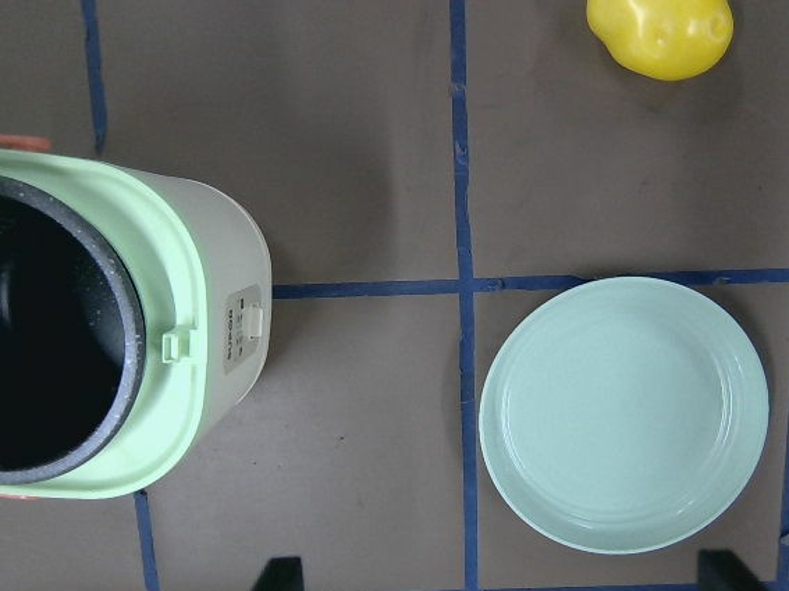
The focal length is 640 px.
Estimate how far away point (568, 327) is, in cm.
44.7
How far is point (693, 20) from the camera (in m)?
0.378
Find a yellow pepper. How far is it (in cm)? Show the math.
Pixel: (670, 41)
Opposite edges: (601, 40), (729, 40)
Apparent span = 729 - 601 = 128 px
Physical span: about 7.6 cm
Distance from the camera = focal length * physical span / apparent span = 640 * 7.6 / 128 = 38.0 cm
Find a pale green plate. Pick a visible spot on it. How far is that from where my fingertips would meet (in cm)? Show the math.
Where the fingertips would meet: pixel (497, 571), depth: about 16.0 cm
Pale green plate: pixel (622, 410), depth: about 46.3 cm
Ahead = object depth - fingertip depth = 46.3 - 16.0 = 30.3 cm
Right of the fingertips: about 11.1 cm
Down from the fingertips: about -0.1 cm
Straight-line distance = sqrt(ahead^2 + right^2 + down^2) = sqrt(30.3^2 + 11.1^2 + (-0.1)^2) = 32.3 cm
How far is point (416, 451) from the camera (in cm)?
47.7
